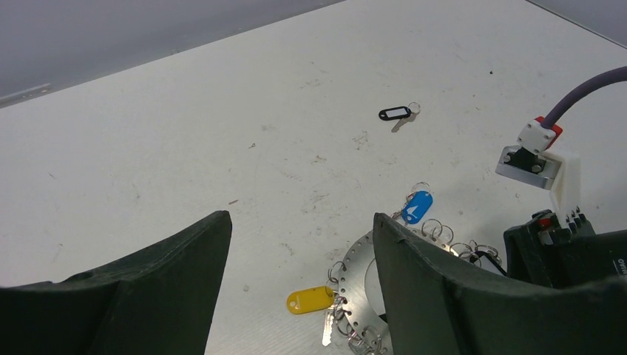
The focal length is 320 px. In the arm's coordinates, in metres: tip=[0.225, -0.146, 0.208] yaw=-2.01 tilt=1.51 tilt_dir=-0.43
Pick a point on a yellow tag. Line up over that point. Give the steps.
Yellow tag: pixel (310, 299)
Spot straight below the gripper: (310, 319)
Gap right in the picture ~ -0.001 m
Gap up in the picture ~ 0.018 m
Picture right, in the arm's axes = (cos(yaw), sin(yaw)) = (cos(-2.01), sin(-2.01)) = (-0.425, -0.905)
Picture up, in the arm's axes = (-sin(yaw), cos(yaw)) = (0.905, -0.425)
Move = gap right * picture right + gap up * picture up = -0.001 * (-0.425, -0.905) + 0.018 * (0.905, -0.425) = (0.017, -0.007) m
Goal = tip + move = (0.225, -0.146) + (0.017, -0.007) = (0.242, -0.153) m
Distance to move = sqrt(0.017**2 + (-0.007)**2) = 0.018 m
Lined up before the move (within 0.02 m)? 0.018 < 0.02, so yes
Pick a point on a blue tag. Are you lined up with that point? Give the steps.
Blue tag: pixel (421, 203)
Spot straight below the gripper: (310, 319)
Gap right in the picture ~ 0.129 m
Gap up in the picture ~ 0.131 m
Picture right, in the arm's axes = (cos(yaw), sin(yaw)) = (cos(-2.01), sin(-2.01)) = (-0.425, -0.905)
Picture up, in the arm's axes = (-sin(yaw), cos(yaw)) = (0.905, -0.425)
Move = gap right * picture right + gap up * picture up = 0.129 * (-0.425, -0.905) + 0.131 * (0.905, -0.425) = (0.064, -0.172) m
Goal = tip + move = (0.225, -0.146) + (0.064, -0.172) = (0.289, -0.318) m
Distance to move = sqrt(0.064**2 + (-0.172)**2) = 0.184 m
Lined up (within 0.02 m)? 0.184 >= 0.02, so no
